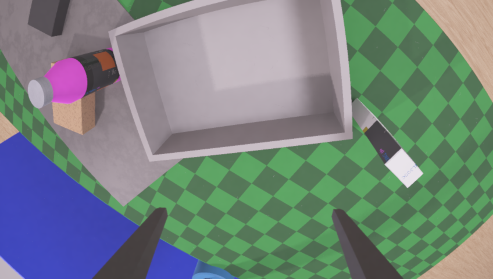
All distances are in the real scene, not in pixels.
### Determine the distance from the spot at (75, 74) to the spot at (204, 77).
roughly 15.2 cm

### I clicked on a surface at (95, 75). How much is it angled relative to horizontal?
roughly 90°

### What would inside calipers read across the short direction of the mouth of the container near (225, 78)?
roughly 14.3 cm

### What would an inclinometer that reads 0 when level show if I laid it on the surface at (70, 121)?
roughly 0°

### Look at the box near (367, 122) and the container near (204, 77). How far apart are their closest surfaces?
roughly 1.1 cm

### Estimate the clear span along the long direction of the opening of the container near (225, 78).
roughly 21.5 cm

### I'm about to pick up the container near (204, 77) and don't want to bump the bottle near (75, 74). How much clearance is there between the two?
roughly 3.5 cm

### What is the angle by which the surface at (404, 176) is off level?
roughly 0°

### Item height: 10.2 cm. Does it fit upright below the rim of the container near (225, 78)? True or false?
false

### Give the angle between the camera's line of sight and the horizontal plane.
roughly 63°

